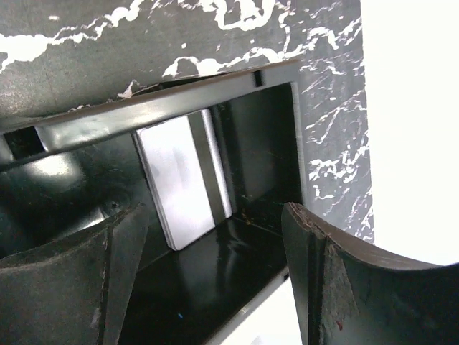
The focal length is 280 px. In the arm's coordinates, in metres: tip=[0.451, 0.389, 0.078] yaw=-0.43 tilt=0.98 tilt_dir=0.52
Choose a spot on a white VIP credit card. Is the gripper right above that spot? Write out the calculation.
White VIP credit card: at (181, 158)
Where the gripper would land: (167, 193)
Offset right in the image ≈ 0.011 m
Offset up in the image ≈ 0.022 m
Image right, in the arm's axes = (cos(yaw), sin(yaw)) = (cos(-0.43), sin(-0.43)) = (0.909, -0.417)
Image up, in the arm's axes = (-sin(yaw), cos(yaw)) = (0.417, 0.909)
Move = offset right · image right + offset up · image up = 0.011 · (0.909, -0.417) + 0.022 · (0.417, 0.909) = (0.019, 0.015) m
Target = tip + move = (0.451, 0.389) + (0.019, 0.015) = (0.470, 0.404) m
Length of the move = √(0.019² + 0.015²) = 0.024 m
Lined up (within 0.02 m)? 0.024 ≥ 0.02, so no
